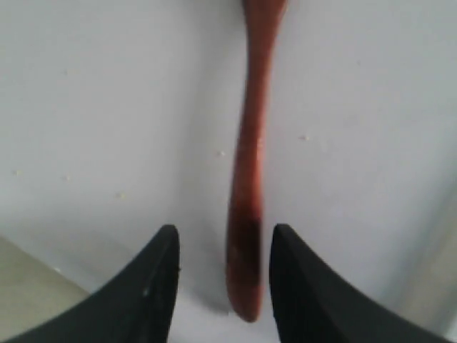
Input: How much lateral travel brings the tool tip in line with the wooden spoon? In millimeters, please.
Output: Maybe 14 mm to the right.
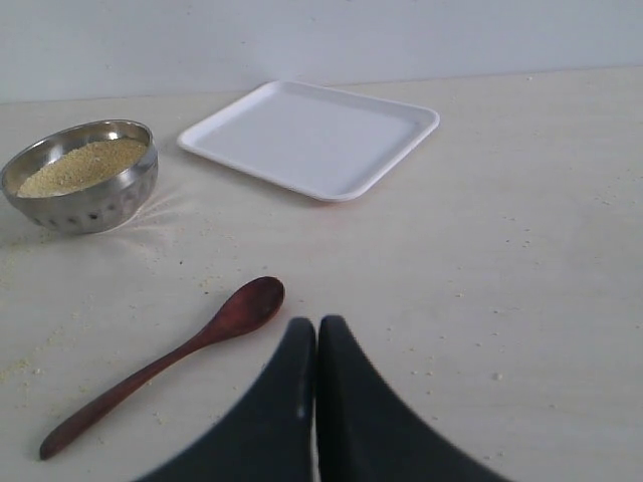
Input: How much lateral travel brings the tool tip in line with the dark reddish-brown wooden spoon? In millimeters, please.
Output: Maybe 42 mm to the left.
